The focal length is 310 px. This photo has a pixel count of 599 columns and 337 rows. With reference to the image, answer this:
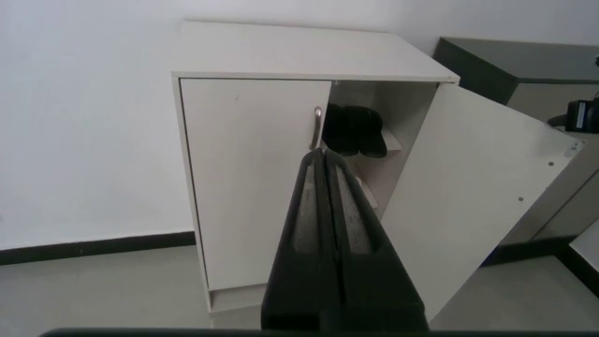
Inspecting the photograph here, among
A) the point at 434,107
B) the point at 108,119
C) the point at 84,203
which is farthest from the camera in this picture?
the point at 84,203

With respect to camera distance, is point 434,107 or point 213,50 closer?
point 213,50

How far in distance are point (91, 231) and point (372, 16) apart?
3.283 feet

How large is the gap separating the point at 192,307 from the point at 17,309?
476 millimetres

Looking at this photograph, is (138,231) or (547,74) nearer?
(547,74)

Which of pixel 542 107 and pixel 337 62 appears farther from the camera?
pixel 542 107

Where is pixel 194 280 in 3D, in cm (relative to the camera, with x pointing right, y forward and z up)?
(-33.3, 97.9, -34.8)

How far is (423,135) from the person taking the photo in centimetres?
64.8

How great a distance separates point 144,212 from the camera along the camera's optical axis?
93.8 cm

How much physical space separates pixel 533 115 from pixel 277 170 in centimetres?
57.4

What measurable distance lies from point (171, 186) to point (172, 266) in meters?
0.291

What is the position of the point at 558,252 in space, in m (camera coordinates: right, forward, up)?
(1.197, 1.400, -0.372)

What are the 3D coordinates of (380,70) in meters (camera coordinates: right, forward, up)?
(0.138, 0.515, 0.170)

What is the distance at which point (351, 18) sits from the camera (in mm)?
704

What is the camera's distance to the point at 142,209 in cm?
92.6

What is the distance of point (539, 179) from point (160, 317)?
0.974 metres

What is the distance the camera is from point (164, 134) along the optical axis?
78.2 cm

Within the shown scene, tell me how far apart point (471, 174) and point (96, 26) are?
78.5 centimetres

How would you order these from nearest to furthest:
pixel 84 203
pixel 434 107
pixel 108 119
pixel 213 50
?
pixel 213 50 → pixel 434 107 → pixel 108 119 → pixel 84 203

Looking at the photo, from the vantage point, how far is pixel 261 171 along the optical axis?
574 millimetres

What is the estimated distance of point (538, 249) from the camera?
1.305m

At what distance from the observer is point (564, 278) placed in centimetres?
129.7

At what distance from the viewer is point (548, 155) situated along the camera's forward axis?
47.0 centimetres
